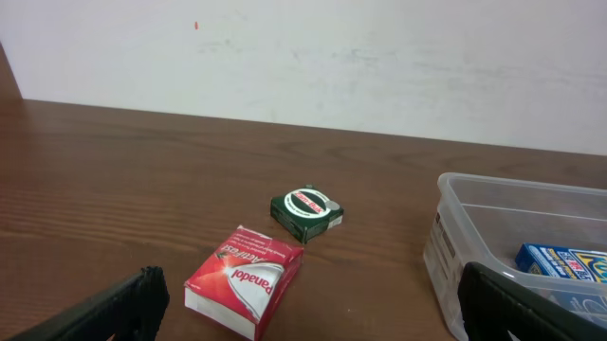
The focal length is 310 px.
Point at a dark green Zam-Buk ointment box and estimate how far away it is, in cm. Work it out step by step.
Position in the image: (306, 212)
Edges: (287, 194), (326, 229)
Span in pixels = sqrt((326 - 287)^2 + (229 - 194)^2) = 52 px
Actual span: about 6.1 cm
Depth = focal length * actual span / span in pixels = 310 * 6.1 / 52 = 36.4 cm
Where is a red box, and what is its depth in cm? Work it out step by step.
Position in the image: (237, 285)
Edges: (218, 321), (262, 235)
Span in pixels = sqrt((262 - 218)^2 + (321 - 235)^2) = 97 px
Actual span: about 8.2 cm
Depth = focal length * actual span / span in pixels = 310 * 8.2 / 97 = 26.2 cm
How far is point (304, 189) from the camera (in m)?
0.381
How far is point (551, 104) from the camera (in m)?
0.585
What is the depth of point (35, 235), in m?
0.317
